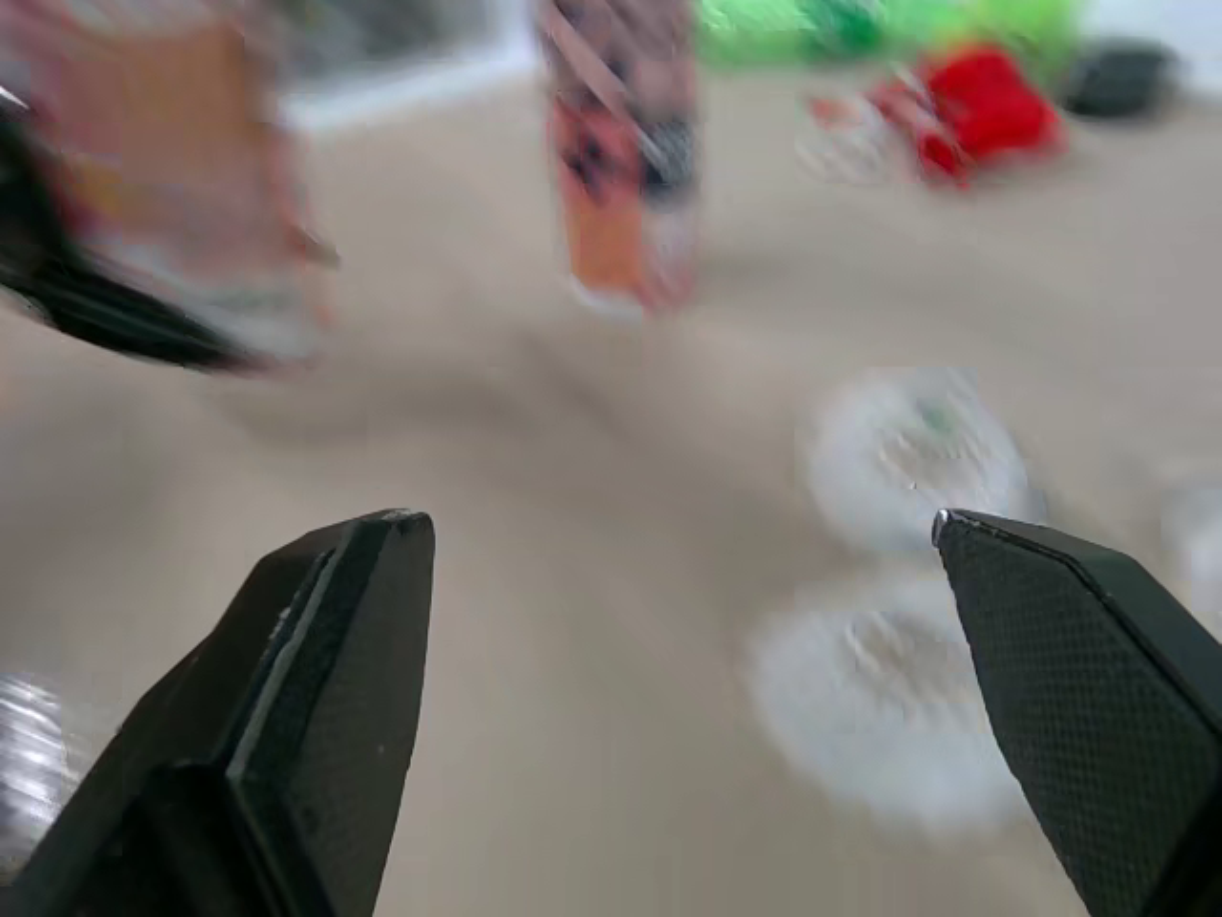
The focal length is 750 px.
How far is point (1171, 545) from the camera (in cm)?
22.7
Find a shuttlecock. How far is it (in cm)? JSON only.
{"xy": [863, 688], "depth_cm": 20.8}
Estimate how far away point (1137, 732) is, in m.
0.063
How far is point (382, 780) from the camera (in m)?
0.074
